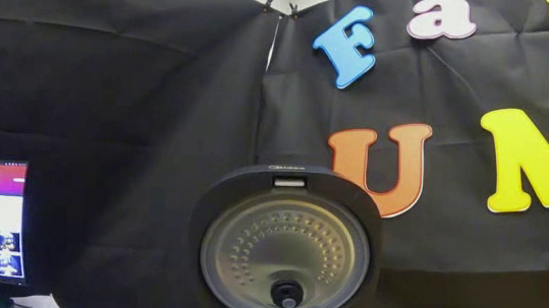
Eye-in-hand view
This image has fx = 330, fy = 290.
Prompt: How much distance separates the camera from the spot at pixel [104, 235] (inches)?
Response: 32.3 in.

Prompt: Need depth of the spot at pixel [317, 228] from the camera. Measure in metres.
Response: 0.327 m.

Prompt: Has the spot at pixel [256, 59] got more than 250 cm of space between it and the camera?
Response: No.

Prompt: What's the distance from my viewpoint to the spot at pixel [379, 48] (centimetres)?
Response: 92.7 cm.

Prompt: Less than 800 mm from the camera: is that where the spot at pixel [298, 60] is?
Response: No.

